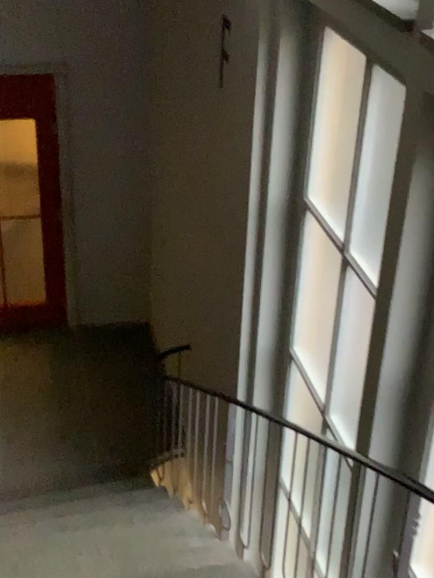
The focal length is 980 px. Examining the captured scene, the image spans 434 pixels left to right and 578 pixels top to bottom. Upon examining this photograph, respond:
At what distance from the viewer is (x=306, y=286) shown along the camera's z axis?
471cm

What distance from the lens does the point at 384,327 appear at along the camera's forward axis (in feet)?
11.2

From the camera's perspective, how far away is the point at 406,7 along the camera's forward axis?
10.7 ft

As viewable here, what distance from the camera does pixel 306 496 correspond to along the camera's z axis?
14.0 feet

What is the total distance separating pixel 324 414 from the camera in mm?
4612

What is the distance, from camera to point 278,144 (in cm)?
482

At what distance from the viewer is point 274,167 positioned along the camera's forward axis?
15.9ft

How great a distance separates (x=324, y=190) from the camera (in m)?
5.01

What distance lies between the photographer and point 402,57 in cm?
320
